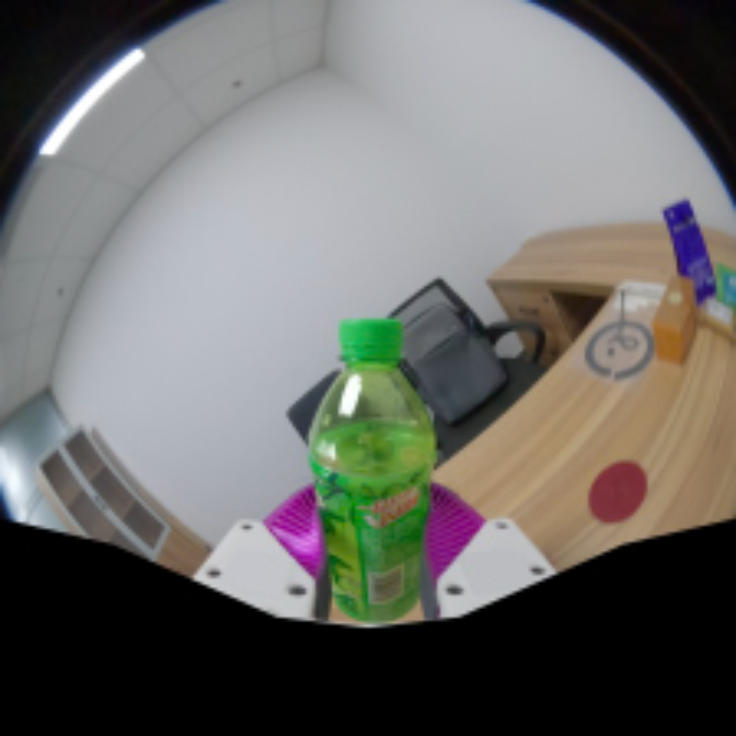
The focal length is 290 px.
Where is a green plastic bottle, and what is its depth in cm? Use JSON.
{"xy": [369, 471], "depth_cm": 9.3}
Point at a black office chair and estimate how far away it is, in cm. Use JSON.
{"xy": [451, 356], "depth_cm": 104.3}
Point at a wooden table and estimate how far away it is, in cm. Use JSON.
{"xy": [560, 297], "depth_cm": 80.7}
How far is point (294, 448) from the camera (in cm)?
171.2
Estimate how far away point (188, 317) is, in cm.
144.9
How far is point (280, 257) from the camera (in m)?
1.441
